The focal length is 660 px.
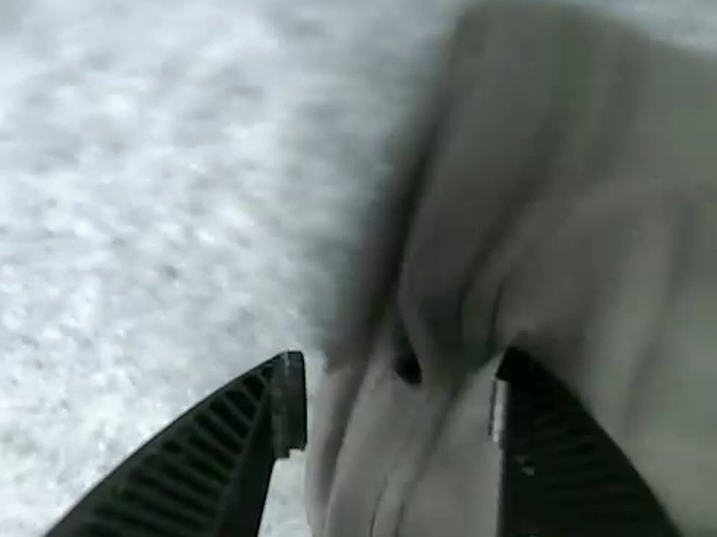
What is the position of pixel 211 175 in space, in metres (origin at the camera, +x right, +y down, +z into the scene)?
(-0.022, -0.014, 0.099)

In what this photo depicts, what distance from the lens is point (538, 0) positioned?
0.276ft

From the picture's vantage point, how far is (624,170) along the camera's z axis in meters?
0.10

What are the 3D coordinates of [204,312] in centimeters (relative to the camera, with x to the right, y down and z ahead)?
(-2.8, 0.8, 12.0)

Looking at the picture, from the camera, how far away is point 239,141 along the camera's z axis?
9.5 cm

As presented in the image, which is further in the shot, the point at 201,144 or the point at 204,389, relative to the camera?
the point at 204,389

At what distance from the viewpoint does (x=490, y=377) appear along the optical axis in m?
0.13

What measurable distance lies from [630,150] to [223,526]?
7.9cm

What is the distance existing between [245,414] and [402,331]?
0.110 ft

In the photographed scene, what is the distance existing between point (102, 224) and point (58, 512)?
0.343ft

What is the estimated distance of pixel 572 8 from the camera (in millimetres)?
85

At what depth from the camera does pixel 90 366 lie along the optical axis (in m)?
0.13

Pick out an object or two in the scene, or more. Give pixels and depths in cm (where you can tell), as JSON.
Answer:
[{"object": "shirt", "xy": [608, 213]}, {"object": "bare cover", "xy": [57, 141], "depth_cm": 9.4}]

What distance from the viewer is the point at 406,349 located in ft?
0.41

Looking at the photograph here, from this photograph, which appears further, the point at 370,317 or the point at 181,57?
the point at 370,317

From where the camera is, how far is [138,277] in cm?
11.3

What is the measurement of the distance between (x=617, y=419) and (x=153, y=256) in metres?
0.09
